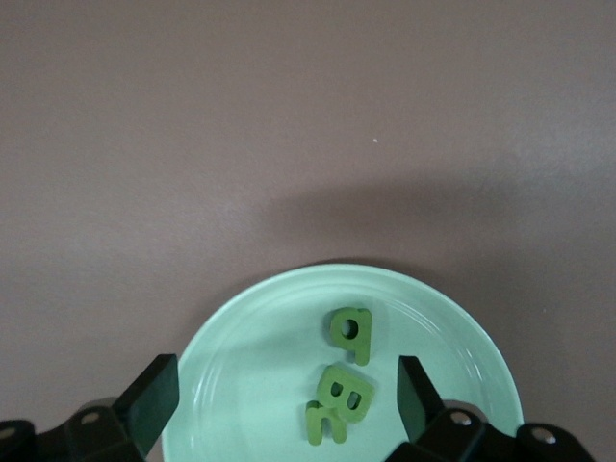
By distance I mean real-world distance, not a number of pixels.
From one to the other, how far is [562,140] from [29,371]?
0.360m

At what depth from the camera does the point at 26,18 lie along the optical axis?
22.7 cm

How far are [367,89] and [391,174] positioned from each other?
53mm

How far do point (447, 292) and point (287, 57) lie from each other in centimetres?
17.1

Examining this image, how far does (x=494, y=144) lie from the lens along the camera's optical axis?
0.722 feet

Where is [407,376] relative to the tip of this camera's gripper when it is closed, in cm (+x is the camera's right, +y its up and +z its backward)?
(4.5, 1.2, 3.2)

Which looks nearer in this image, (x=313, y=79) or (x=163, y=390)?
(x=163, y=390)

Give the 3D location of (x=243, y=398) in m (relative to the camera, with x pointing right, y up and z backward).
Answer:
(-0.042, -0.101, -0.230)

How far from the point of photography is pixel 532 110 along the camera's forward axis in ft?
0.716

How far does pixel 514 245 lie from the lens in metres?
0.223

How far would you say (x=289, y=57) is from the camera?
222 millimetres

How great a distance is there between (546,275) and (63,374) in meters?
0.308

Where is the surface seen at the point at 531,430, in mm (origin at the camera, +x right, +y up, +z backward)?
(58, -52, -97)

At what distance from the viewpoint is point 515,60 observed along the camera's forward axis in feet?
0.712

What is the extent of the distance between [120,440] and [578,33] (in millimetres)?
290

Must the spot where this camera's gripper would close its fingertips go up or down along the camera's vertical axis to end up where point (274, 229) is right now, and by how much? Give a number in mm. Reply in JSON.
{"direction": "up", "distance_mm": 66}

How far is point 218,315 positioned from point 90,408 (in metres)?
0.099

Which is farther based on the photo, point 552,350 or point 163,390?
point 552,350

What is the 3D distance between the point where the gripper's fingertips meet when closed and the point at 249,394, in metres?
0.080

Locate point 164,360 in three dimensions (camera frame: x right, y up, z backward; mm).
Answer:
(-56, -48, -141)

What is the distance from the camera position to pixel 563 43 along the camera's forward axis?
0.707 ft

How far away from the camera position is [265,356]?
0.228 metres

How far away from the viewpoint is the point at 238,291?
0.231 metres

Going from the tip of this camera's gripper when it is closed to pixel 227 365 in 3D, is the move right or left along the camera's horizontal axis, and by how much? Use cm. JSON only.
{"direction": "left", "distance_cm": 4.0}
